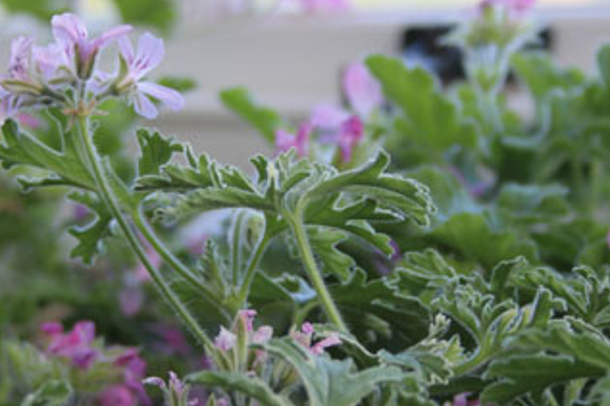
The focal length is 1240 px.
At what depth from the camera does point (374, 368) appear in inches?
15.5

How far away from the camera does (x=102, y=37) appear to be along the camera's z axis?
1.38ft

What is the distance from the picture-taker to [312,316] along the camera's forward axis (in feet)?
1.94

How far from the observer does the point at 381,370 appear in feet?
1.27

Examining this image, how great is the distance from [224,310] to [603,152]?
0.30 meters

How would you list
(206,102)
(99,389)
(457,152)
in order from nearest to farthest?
(99,389), (457,152), (206,102)

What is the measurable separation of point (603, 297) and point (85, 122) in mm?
196

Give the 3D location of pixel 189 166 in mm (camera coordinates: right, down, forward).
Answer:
(-41, -13, 437)

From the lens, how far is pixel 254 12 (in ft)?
4.51

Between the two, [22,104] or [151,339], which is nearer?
[22,104]

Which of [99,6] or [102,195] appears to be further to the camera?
[99,6]

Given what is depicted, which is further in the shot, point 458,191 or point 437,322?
point 458,191

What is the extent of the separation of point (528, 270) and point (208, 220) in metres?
0.36

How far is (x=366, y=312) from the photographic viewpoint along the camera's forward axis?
20.1 inches

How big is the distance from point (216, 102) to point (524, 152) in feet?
1.83

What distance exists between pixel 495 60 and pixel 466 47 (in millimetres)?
20

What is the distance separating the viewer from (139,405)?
0.69 meters

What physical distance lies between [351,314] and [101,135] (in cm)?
16

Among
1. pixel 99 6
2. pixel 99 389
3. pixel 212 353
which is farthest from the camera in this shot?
pixel 99 6

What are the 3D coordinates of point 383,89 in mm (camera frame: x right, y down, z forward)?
(44, -64, 704)

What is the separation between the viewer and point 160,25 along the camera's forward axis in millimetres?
1073

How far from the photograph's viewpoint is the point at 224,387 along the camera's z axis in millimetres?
377

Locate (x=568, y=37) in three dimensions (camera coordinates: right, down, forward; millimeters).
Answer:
(258, -162, 1230)
